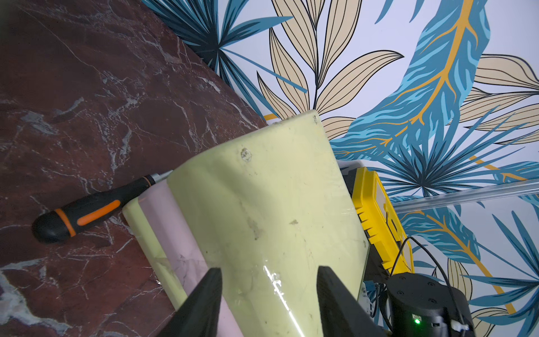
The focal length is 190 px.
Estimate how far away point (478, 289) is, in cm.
57.9
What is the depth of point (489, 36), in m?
0.341
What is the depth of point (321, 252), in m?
0.171
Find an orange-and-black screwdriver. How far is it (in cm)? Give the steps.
Position in the image: (60, 223)
Edges: (98, 192), (108, 217)
Size in the image = sqrt((108 - 98)^2 + (217 - 192)^2) = 27 px
Actual size ≈ 3.0 cm
Distance from the camera = focal length * actual size / size in the image = 190 * 3.0 / 27 = 21.1 cm
